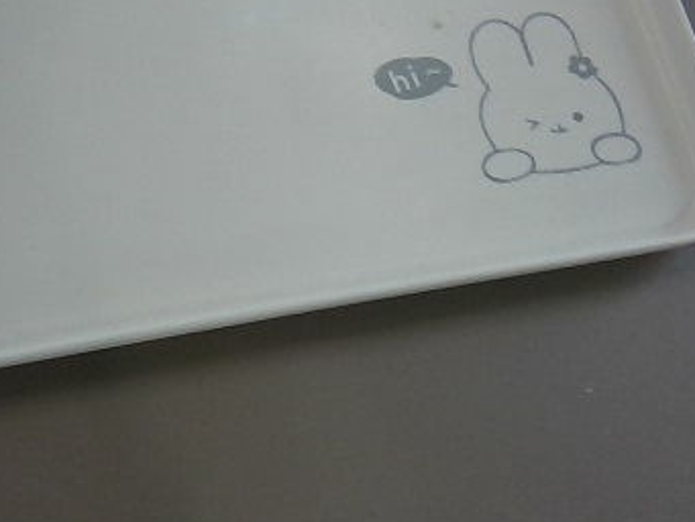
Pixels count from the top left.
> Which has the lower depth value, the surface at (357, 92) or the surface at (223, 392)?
the surface at (223, 392)
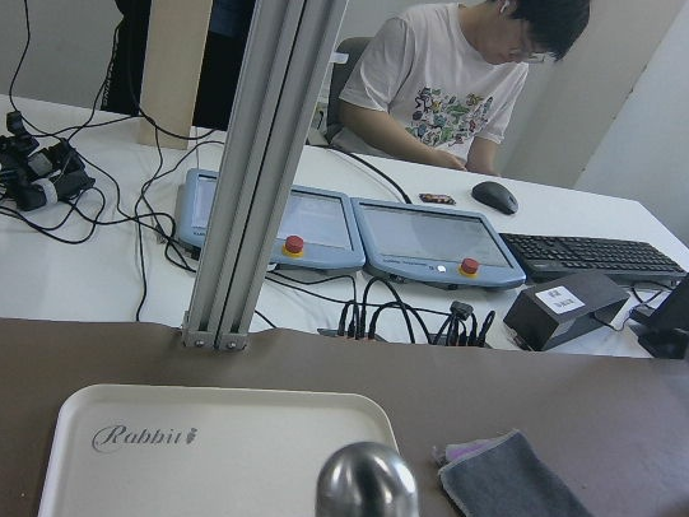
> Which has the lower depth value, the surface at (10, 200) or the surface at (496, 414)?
the surface at (496, 414)
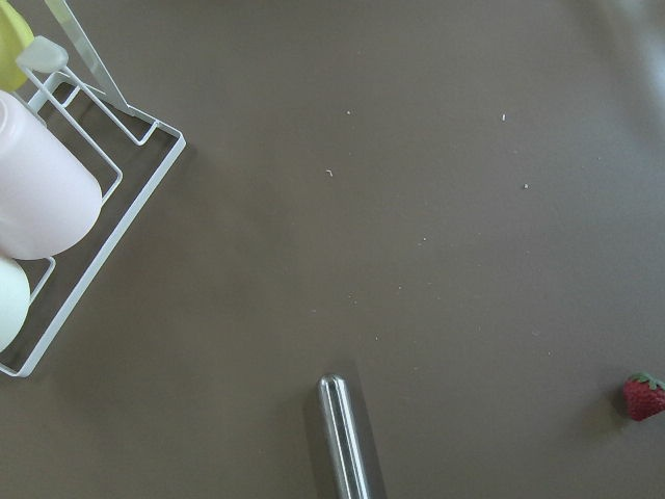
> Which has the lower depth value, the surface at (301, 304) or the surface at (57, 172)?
the surface at (57, 172)
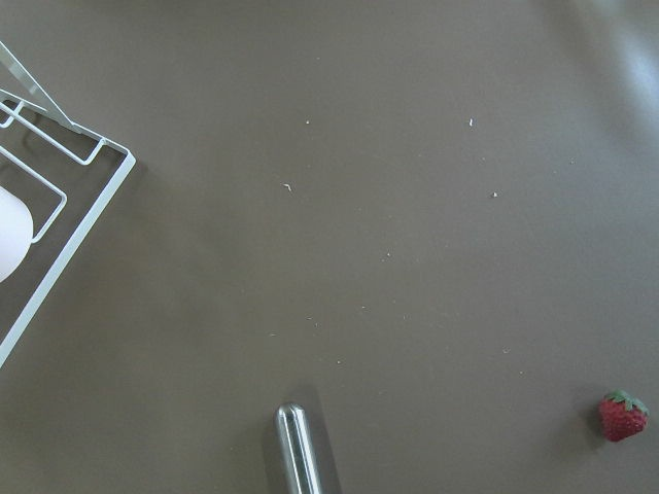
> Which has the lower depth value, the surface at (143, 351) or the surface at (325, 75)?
the surface at (143, 351)
